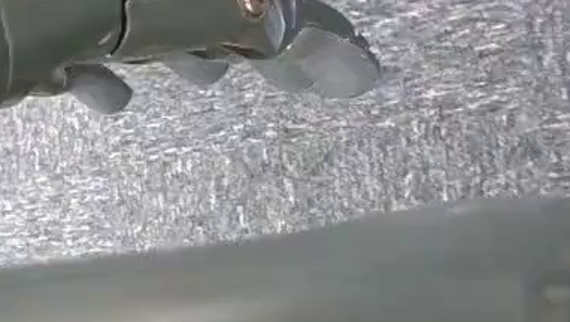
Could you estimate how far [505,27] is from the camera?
0.462m

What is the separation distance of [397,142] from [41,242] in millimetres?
397

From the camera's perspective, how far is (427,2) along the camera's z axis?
485mm

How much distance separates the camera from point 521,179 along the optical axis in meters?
0.455

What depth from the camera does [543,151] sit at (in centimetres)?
45.0

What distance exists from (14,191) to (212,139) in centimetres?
27.2

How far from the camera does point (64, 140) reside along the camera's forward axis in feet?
2.142

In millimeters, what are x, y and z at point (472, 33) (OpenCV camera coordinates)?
(125, -85, 472)

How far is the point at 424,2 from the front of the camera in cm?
48.6

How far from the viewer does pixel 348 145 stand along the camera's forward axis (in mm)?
512

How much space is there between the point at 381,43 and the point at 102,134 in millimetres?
289

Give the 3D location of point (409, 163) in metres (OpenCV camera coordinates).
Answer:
(0.089, 0.003, 0.490)

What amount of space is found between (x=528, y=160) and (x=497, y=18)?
0.319 ft

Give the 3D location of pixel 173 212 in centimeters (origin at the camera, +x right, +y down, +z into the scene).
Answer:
(-10.4, 4.8, 58.5)

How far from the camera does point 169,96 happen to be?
1.942ft

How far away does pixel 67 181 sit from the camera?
64.7cm

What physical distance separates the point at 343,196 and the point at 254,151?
88 millimetres
